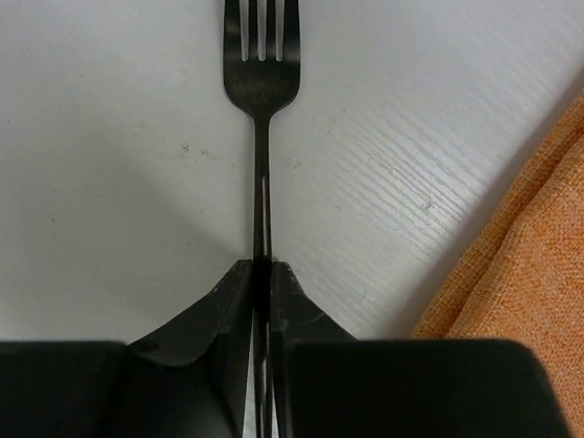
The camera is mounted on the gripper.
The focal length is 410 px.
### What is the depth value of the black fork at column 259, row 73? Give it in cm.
It's 13.9 cm away.

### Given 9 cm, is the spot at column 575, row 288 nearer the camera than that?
No

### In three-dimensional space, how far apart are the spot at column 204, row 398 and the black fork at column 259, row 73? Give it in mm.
The distance is about 113 mm.

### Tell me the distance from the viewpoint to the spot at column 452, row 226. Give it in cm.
That's 15.1 cm.

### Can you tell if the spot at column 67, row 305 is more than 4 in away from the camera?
Yes

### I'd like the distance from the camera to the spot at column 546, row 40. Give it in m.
About 0.146 m.

